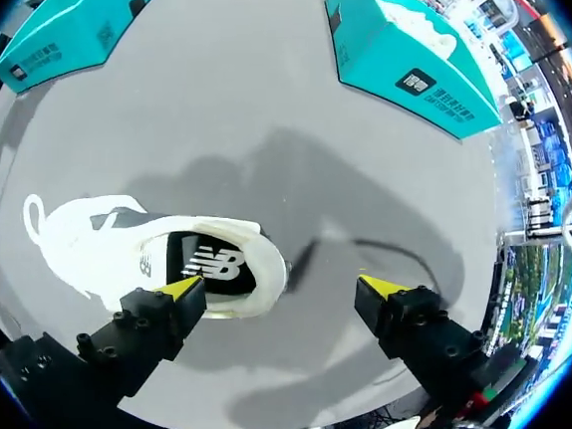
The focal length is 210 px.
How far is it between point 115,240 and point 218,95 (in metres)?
0.210

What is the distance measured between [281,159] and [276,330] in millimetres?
211

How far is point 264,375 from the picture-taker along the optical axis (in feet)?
0.739

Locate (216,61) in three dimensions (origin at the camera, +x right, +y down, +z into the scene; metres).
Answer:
(-0.098, -0.217, 0.231)

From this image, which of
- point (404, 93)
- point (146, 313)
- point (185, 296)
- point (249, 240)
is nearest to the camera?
point (146, 313)

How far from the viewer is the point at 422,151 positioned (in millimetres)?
317

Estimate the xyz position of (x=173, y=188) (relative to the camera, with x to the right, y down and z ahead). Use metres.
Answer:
(-0.126, -0.028, 0.214)

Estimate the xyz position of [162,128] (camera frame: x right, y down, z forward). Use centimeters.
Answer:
(-15.0, -10.3, 21.1)

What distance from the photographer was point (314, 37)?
27.5cm

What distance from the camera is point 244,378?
0.218 metres

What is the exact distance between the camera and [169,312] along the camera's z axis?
0.071 m

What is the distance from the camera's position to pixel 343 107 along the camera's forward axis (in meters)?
0.276

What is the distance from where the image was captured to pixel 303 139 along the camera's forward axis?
256 millimetres

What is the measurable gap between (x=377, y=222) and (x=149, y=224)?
10.63 inches

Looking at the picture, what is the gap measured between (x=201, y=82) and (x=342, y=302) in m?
0.348

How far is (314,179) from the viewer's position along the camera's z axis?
257 mm

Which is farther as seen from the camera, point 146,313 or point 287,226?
point 287,226

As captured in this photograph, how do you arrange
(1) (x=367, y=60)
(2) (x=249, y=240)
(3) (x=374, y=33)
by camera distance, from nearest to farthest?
1. (2) (x=249, y=240)
2. (3) (x=374, y=33)
3. (1) (x=367, y=60)

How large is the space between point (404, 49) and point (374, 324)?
0.984 ft

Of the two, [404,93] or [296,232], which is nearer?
[296,232]

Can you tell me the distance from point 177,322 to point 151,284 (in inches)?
2.58

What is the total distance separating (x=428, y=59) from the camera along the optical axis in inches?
7.01
